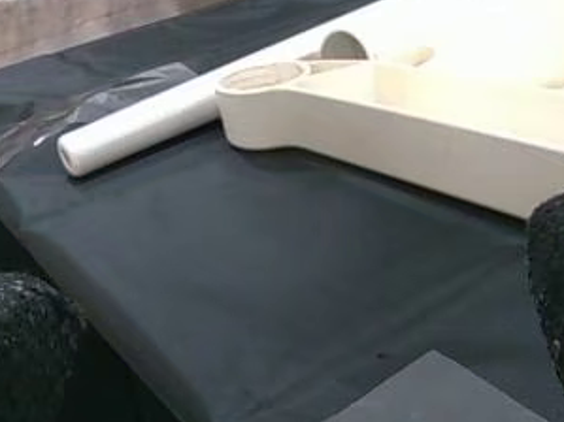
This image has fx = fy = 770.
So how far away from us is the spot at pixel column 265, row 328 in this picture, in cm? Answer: Looks like 28.6 centimetres.
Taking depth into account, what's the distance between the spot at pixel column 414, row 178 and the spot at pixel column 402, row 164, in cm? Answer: I get 0.8 centimetres.
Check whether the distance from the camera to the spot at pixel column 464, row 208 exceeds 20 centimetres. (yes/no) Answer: yes
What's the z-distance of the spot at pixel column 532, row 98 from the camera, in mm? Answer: It's about 352 millimetres away.
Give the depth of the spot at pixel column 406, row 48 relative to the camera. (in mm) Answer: Estimated at 438 millimetres.
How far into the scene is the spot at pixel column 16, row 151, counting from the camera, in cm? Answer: Approximately 47.9 centimetres.
